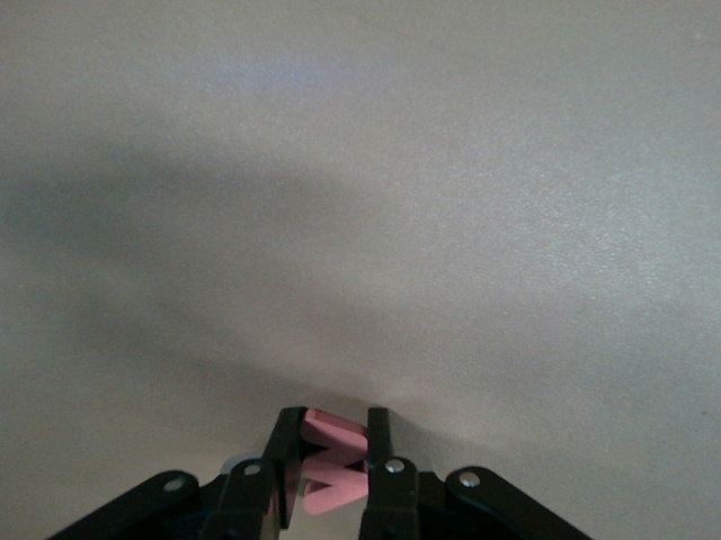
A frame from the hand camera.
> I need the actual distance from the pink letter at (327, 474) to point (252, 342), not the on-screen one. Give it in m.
0.052 meters.
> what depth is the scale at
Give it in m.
The camera can't see the scale from here.
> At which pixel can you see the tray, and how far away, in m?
I can't spot any tray.
